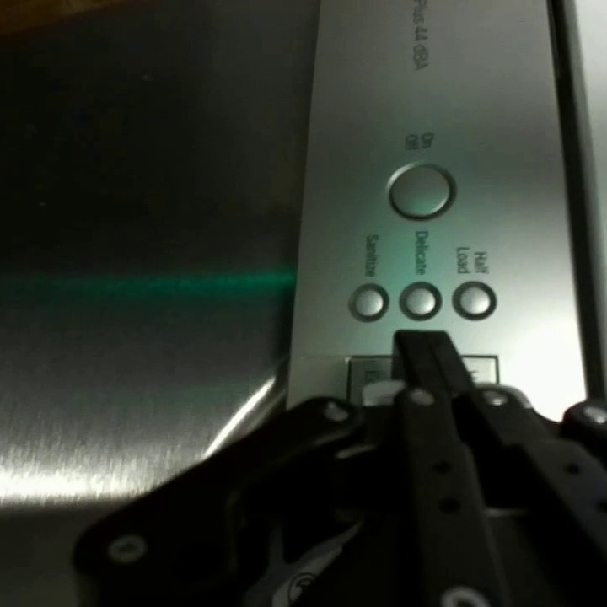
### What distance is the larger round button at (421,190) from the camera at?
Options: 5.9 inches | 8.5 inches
8.5 inches

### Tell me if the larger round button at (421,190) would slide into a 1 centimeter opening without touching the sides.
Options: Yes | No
No

